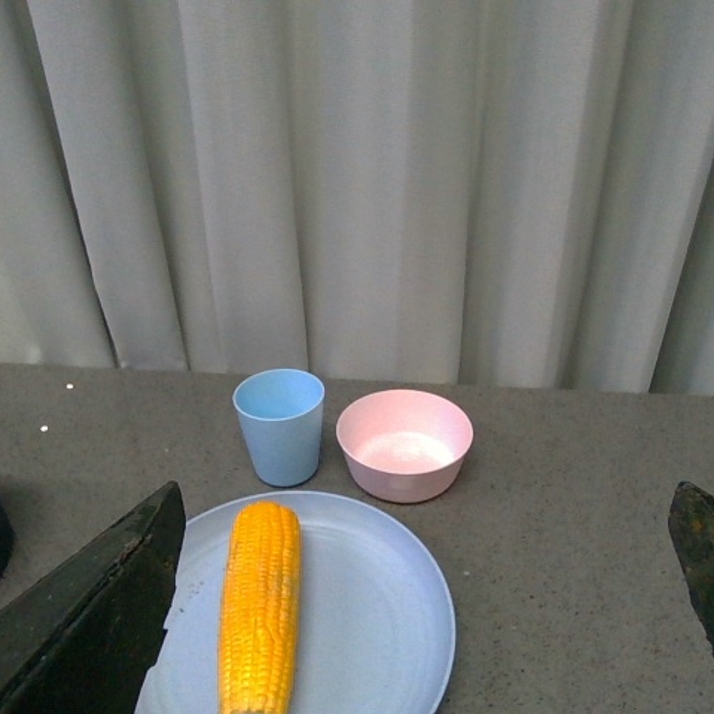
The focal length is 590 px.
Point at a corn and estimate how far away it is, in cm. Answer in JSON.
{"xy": [262, 580], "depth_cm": 37.7}
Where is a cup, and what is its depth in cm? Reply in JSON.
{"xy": [278, 402], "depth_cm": 54.3}
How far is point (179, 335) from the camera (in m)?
0.68
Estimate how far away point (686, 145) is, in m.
0.52
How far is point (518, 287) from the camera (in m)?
0.61
